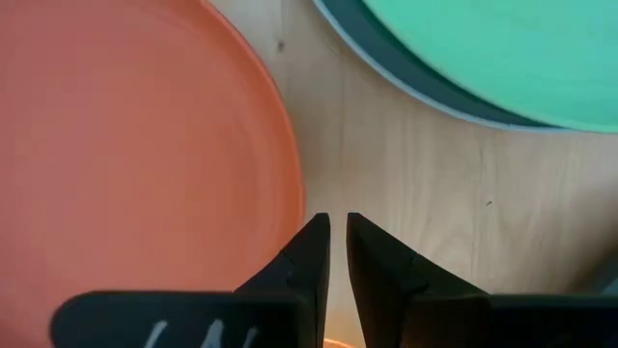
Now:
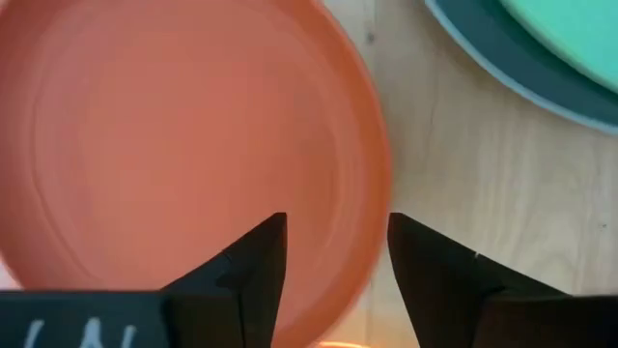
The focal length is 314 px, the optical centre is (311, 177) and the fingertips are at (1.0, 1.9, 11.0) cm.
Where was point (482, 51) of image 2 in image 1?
[374, 57]
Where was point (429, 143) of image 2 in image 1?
[342, 142]
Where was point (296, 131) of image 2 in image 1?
[216, 136]
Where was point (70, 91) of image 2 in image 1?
out of view
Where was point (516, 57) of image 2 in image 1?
[404, 65]
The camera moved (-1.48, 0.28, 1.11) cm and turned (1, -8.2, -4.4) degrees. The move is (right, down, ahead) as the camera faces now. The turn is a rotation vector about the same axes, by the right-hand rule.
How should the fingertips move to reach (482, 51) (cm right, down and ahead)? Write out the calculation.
Match in image 1: (374, 57)
Lens distortion: small
Without the rotation = (374, 57) rotated by (-1, 8.2, 4.4) degrees = (431, 65)
Shift in x = 431 - 482 = -51 px
Pixels from centre = 431 - 311 = 120 px
Depth = (focal length · move right - pixels from centre · move ahead) / shift = (314 · (-1.48) - 120 · 1.11) / (-51) = (-464.72 - 133.2) / (-51) = -597.92 / (-51) = 11.7 cm
Right of the camera = (x - centre x) · depth / focal length = (482 - 311) · 11.7 / 314 = 6.4 cm
Down from the camera = (y - centre y) · depth / focal length = (51 - 177) · 11.7 / 314 = -4.7 cm
Offset = (right, down, depth) - fingertips = (6.4, -4.7, 11.7) - (1.0, 1.9, 11.0) = (5.4, -6.6, 0.7) cm
Between the fingers? no
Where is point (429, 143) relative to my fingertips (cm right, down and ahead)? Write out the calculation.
Match in image 1: (342, 142)
Lens distortion: small
Without the rotation = (342, 142) rotated by (-1, 8.2, 4.4) degrees = (391, 151)
Shift in x = 391 - 429 = -38 px
Pixels from centre = 391 - 311 = 80 px
Depth = (focal length · move right - pixels from centre · move ahead) / shift = (314 · (-1.48) - 80 · 1.11) / (-38) = (-464.72 - 88.8) / (-38) = -553.52 / (-38) = 14.6 cm
Right of the camera = (x - centre x) · depth / focal length = (429 - 311) · 14.6 / 314 = 5.5 cm
Down from the camera = (y - centre y) · depth / focal length = (143 - 177) · 14.6 / 314 = -1.6 cm
Offset = (right, down, depth) - fingertips = (5.5, -1.6, 14.6) - (1.0, 1.9, 11.0) = (4.5, -3.5, 3.6) cm
Between the fingers? no
